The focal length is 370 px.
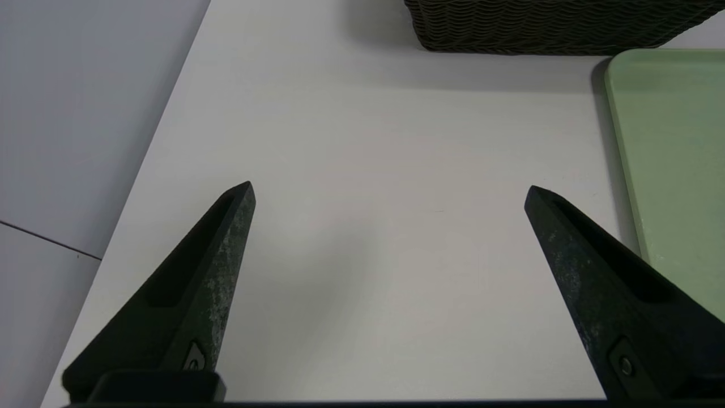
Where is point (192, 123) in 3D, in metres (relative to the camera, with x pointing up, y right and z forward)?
(0.083, -0.169, 0.361)

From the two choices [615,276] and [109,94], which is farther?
[109,94]

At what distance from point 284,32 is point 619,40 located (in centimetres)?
33.3

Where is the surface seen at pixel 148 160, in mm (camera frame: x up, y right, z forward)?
(44, -204, 346)

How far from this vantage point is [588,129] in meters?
0.320

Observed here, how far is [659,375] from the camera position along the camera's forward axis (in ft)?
0.225

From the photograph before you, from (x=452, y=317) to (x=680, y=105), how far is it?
0.918ft

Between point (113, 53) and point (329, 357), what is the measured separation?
0.317 metres

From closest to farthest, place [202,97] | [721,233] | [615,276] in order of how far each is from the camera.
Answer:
[615,276]
[721,233]
[202,97]

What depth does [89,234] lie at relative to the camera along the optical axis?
308mm

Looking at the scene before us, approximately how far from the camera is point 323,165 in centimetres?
32.7

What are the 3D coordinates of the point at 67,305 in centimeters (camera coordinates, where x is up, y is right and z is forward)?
(-8.0, -23.8, 29.2)

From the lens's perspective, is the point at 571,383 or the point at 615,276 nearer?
the point at 615,276

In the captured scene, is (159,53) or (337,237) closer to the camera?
(337,237)

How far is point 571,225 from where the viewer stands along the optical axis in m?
0.101

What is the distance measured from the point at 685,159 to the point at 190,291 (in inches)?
14.87

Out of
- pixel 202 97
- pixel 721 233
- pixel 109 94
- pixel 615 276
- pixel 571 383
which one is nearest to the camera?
pixel 615 276

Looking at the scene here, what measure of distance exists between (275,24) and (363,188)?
0.786 ft

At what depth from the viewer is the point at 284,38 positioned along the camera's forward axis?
0.402m

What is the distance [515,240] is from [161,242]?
290 mm

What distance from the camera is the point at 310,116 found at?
13.86 inches

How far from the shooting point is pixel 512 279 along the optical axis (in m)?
0.270

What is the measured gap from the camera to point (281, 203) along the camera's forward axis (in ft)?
1.031
